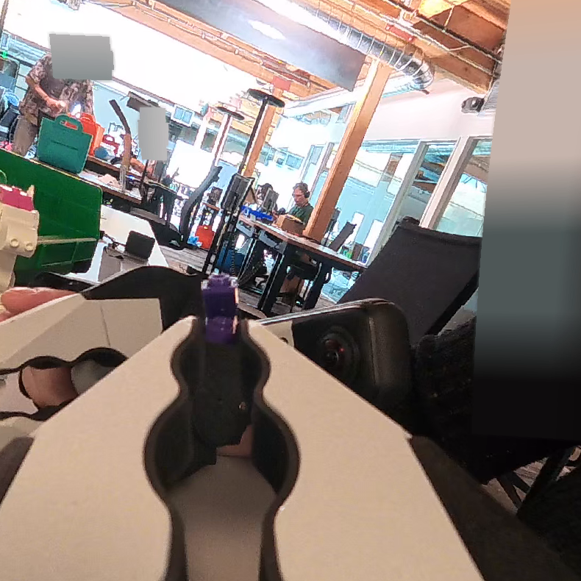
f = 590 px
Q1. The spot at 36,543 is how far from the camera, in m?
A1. 0.069 meters.

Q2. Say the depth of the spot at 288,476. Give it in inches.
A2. 3.8 inches.

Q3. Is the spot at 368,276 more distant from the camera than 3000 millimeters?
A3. Nope.

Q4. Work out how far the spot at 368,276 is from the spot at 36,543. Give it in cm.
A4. 126.4 centimeters.

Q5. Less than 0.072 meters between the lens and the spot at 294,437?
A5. Nope.

